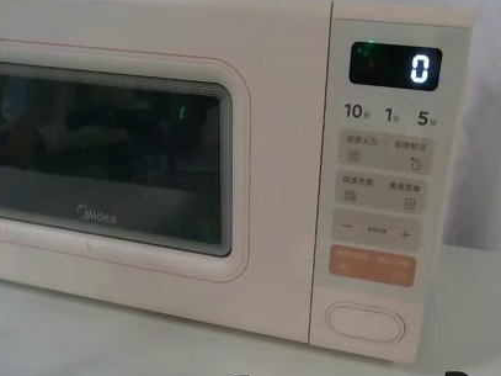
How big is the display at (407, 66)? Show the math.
Real size ~ 5.2 cm
Opposite edges: (351, 61), (439, 70)
Size in the image = sqrt((439 - 351)**2 + (70 - 61)**2) = 88 px
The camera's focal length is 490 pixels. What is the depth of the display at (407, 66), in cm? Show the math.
Depth = focal length * real size / size in the image = 490 * 5.2 / 88 = 29.0 cm
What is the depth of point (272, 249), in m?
0.348
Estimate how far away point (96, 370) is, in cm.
34.3
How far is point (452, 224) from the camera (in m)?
0.695
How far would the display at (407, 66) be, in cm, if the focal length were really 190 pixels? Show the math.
Depth = focal length * real size / size in the image = 190 * 5.2 / 88 = 11.2 cm
